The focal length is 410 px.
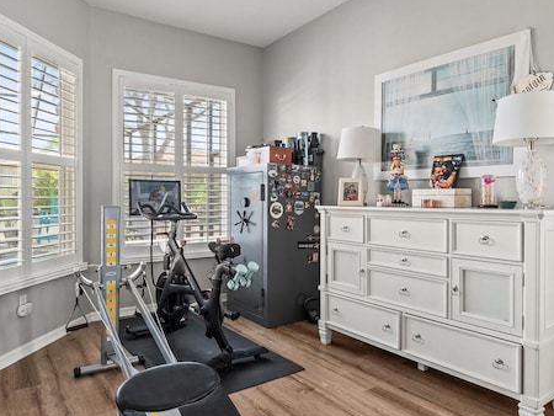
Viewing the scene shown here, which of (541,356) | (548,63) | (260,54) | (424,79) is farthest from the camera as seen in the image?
(260,54)

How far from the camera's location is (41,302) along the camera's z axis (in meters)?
3.10

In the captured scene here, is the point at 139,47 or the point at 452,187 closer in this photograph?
the point at 452,187

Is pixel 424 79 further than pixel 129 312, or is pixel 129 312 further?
pixel 129 312

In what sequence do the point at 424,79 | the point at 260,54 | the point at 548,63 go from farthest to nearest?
1. the point at 260,54
2. the point at 424,79
3. the point at 548,63

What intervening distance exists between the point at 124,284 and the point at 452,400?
2166mm

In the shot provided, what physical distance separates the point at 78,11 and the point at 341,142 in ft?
8.70

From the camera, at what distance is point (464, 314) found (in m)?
2.48

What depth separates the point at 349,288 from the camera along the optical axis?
3.15 m

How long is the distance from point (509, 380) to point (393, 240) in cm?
102

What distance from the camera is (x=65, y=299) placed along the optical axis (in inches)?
135

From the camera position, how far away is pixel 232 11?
13.1ft

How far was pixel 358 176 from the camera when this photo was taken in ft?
11.3

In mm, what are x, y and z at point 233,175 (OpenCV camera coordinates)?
(-472, -344, 4268)

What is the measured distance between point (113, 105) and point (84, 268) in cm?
165

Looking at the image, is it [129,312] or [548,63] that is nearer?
[548,63]

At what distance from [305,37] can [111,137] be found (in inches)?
89.3

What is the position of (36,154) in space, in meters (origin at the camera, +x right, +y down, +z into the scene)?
(-1.88, -0.42, 3.03)

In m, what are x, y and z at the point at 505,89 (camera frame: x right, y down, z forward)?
(1.45, -0.76, 2.73)

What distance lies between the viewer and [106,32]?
3863 millimetres

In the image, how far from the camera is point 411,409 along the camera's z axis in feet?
7.72

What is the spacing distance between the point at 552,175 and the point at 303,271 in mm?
2147

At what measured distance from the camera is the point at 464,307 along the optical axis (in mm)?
2486
